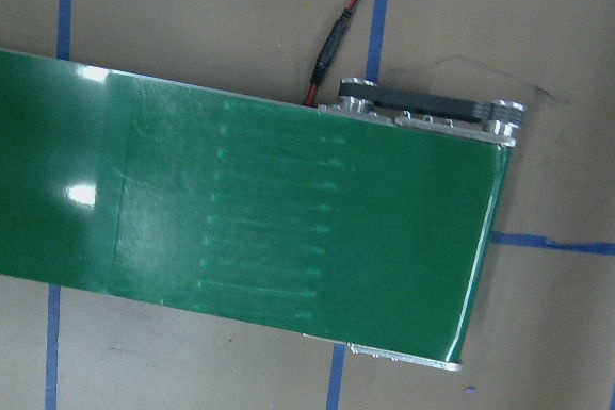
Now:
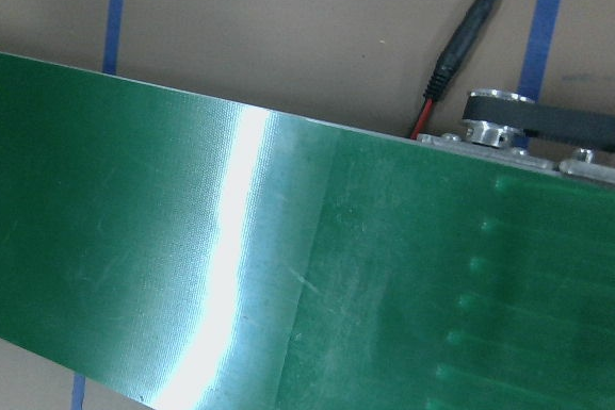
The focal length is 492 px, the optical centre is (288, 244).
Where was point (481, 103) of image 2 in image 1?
[348, 86]
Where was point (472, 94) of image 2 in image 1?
[342, 80]
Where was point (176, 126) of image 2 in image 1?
[156, 103]
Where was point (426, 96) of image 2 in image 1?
[311, 82]
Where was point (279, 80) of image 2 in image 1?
[208, 70]
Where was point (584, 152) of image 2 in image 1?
[405, 112]
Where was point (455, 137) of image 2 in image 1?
[338, 106]
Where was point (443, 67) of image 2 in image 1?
[321, 63]
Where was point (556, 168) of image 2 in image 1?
[393, 122]
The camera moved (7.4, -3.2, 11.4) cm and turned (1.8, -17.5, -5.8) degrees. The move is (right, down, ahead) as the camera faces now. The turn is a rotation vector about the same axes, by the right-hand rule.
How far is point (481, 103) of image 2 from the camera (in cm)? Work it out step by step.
Match in image 1: (348, 86)
Lens distortion: small
Without the rotation = (348, 86) rotated by (-1.8, 17.5, 5.8) degrees = (527, 104)
Shift in x = 527 - 481 = 46 px
Pixels from centre = 527 - 288 = 239 px
Depth = (focal length * move right - pixels from centre * move ahead) / shift = (492 * 7.4 - 239 * 11.4) / 46 = (3640.8 - 2724.6) / 46 = 916.2 / 46 = 19.9 cm
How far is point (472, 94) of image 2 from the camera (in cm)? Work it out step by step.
Match in image 1: (342, 80)
Lens distortion: small
Without the rotation = (342, 80) rotated by (-1.8, 17.5, 5.8) degrees = (521, 98)
Shift in x = 521 - 472 = 49 px
Pixels from centre = 521 - 288 = 233 px
Depth = (focal length * move right - pixels from centre * move ahead) / shift = (492 * 7.4 - 233 * 11.4) / 49 = (3640.8 - 2656.2) / 49 = 984.6 / 49 = 20.1 cm
